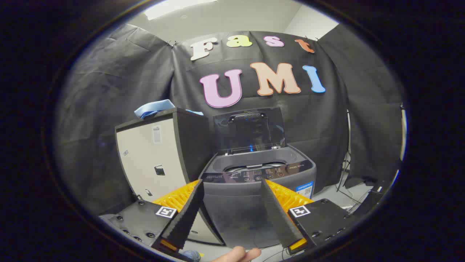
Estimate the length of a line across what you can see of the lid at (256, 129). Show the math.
True span ≈ 34.3 cm
Edge pixels: (215, 134), (283, 126)
Span in pixels = sqrt((283 - 215)^2 + (134 - 126)^2) = 68 px
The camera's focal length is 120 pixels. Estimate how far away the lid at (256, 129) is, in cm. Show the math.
Distance = focal length * true span / span in pixels = 120 * 34.3 / 68 = 60.5 cm
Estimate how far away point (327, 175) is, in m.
0.717
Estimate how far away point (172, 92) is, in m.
0.780
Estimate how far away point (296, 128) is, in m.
0.722
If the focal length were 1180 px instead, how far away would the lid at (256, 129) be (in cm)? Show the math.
Distance = focal length * true span / span in pixels = 1180 * 34.3 / 68 = 595.2 cm
